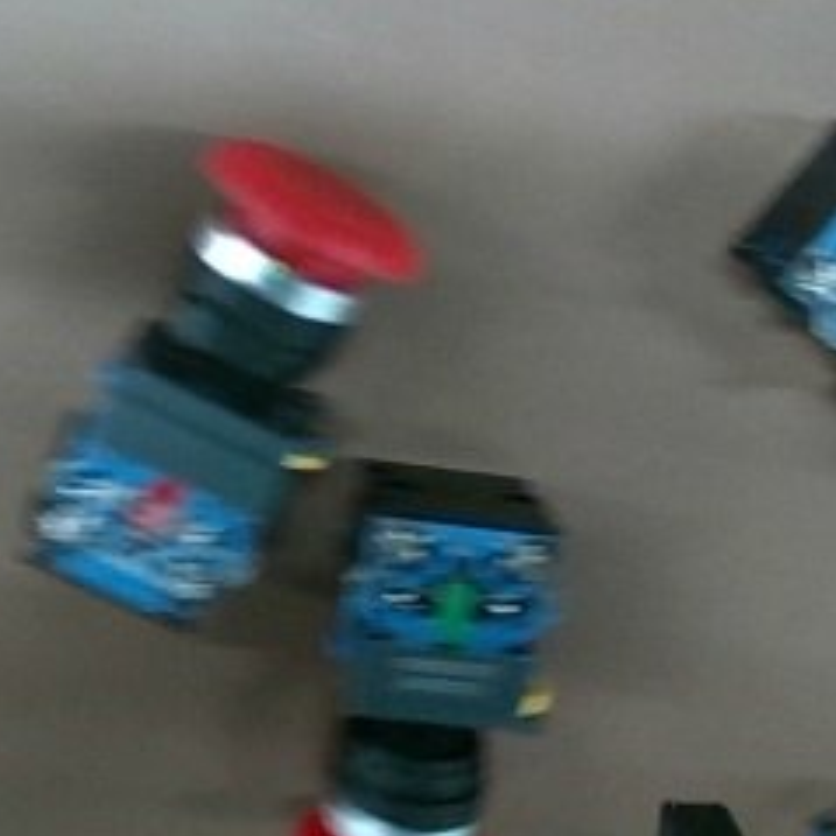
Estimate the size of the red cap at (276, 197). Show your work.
Physical size ≈ 3.9 cm
Opposite edges: (206, 150), (404, 282)
Size in pixels = sqrt((404 - 206)^2 + (282 - 150)^2) = 238 px
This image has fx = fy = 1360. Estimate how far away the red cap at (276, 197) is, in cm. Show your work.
Depth = focal length * physical size / size in pixels = 1360 * 3.9 / 238 = 22.3 cm
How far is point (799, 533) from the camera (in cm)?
27.3
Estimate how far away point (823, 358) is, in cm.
26.4
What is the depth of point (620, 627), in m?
0.28
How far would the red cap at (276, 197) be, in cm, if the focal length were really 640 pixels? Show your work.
Depth = focal length * physical size / size in pixels = 640 * 3.9 / 238 = 10.5 cm
